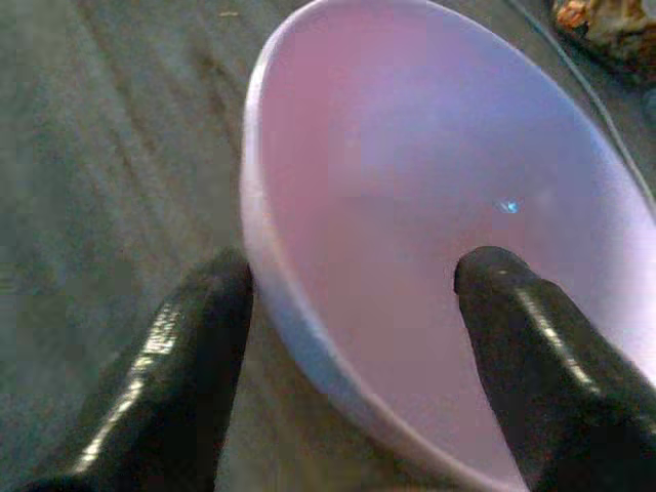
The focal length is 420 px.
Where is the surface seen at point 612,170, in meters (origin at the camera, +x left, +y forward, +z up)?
(-0.106, 0.153, 0.026)

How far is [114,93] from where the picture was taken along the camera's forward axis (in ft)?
0.444

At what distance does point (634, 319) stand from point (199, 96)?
0.176m

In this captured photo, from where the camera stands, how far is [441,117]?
0.585 ft

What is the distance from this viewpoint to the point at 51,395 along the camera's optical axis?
92mm

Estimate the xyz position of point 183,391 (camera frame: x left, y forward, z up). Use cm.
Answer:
(2.1, 6.2, -2.3)

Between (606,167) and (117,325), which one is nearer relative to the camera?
(117,325)

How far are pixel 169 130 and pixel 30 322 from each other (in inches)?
2.74

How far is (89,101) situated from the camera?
0.429 feet

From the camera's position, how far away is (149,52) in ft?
0.486

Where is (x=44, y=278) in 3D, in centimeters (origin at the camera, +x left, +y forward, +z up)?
(7.1, 10.3, -0.9)

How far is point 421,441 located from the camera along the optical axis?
7.9 centimetres

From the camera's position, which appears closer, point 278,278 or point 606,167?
point 278,278

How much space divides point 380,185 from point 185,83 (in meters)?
0.079

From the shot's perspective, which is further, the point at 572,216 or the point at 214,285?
the point at 572,216

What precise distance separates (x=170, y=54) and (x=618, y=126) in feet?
0.828

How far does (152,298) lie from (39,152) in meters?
0.054

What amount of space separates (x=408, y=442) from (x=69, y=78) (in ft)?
0.468

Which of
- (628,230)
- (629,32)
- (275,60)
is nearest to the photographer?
(275,60)

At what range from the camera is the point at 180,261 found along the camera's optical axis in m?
0.115

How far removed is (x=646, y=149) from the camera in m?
0.248

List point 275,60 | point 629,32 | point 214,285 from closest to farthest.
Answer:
point 214,285, point 275,60, point 629,32

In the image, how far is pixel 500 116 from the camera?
0.555 feet
